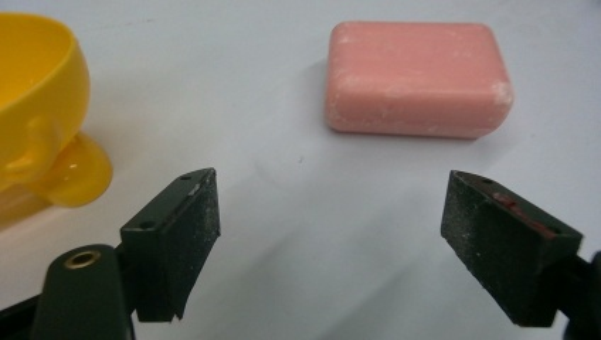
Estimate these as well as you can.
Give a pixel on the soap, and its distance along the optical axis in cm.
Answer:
(417,78), 12.5 cm
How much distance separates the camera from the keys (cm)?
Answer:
The camera can't see the keys from here.
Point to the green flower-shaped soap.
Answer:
There isn't a green flower-shaped soap in this view.
